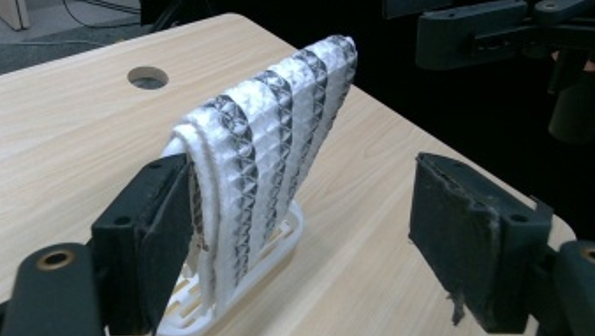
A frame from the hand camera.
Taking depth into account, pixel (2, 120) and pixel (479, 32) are 16 in apart.
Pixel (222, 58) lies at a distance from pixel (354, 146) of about 9 in.
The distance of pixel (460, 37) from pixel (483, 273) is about 4 in.
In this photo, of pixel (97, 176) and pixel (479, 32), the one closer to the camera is pixel (479, 32).
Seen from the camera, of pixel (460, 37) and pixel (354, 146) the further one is pixel (354, 146).
